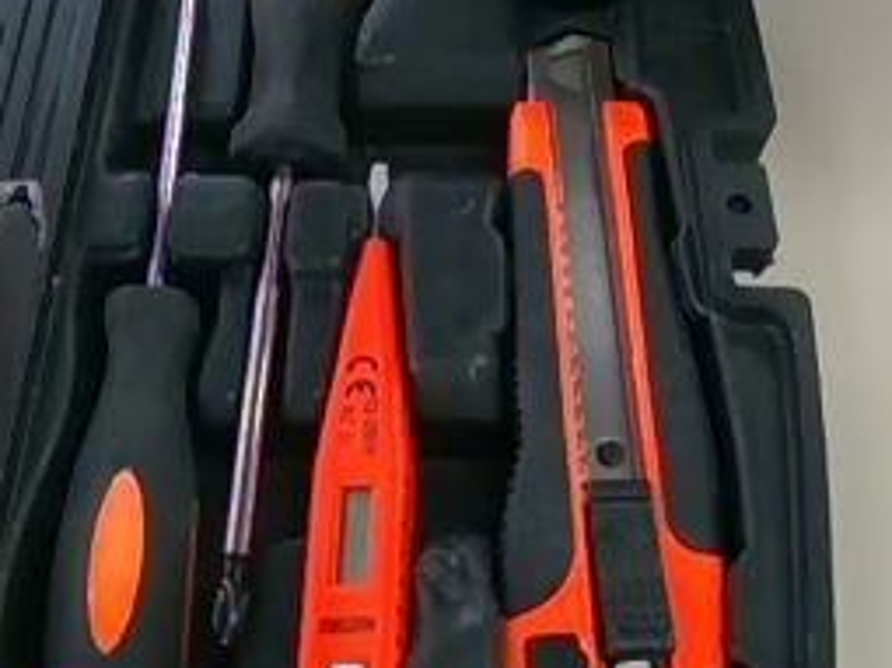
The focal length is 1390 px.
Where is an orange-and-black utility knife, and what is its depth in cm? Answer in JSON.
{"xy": [617, 631], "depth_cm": 20.6}
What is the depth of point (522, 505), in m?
0.221
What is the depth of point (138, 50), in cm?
27.9
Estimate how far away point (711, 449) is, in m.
0.225
